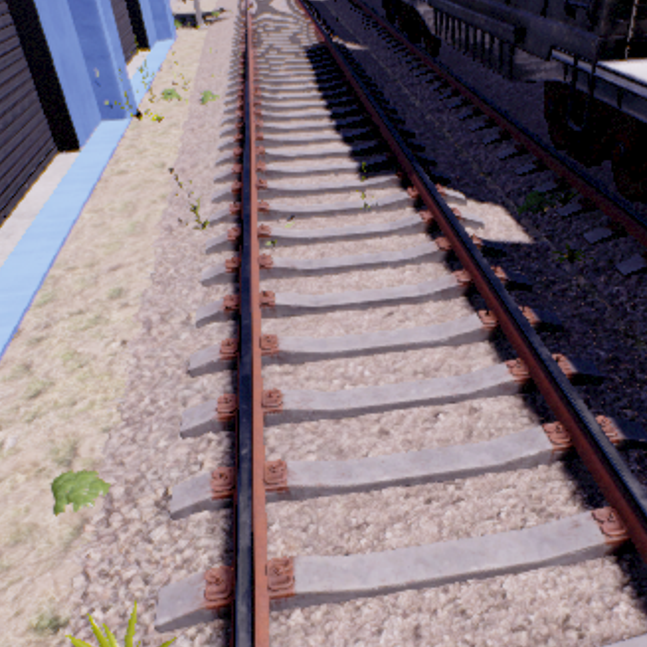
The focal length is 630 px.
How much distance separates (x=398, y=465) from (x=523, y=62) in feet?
23.8

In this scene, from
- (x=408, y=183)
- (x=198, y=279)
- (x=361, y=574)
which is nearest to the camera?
(x=361, y=574)

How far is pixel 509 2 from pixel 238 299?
615cm

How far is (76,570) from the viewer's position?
3.59 meters

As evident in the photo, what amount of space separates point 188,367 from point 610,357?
131 inches

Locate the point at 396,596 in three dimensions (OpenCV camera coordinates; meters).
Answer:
(0.38, 1.41, 3.07)

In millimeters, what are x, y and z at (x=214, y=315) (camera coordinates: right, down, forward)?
(-907, -30, 5680)

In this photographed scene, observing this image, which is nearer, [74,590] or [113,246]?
[74,590]

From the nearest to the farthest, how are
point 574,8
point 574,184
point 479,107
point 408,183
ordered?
point 574,8
point 574,184
point 408,183
point 479,107

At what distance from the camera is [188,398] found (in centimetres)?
481

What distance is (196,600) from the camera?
3050 millimetres

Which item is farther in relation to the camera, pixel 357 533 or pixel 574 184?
pixel 574 184

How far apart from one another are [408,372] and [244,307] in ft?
4.70

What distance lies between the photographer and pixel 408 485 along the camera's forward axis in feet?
12.4

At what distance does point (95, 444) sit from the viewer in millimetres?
4581

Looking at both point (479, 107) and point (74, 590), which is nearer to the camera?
point (74, 590)

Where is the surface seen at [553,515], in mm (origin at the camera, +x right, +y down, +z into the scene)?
(1342, 1117, 3442)

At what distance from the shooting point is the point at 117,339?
5.86 metres

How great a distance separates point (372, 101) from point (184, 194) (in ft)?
13.1

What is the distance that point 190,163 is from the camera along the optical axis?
10207 mm

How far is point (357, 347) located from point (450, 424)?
1.13 meters

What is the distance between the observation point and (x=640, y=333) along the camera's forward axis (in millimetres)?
5172

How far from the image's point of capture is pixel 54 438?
469 cm
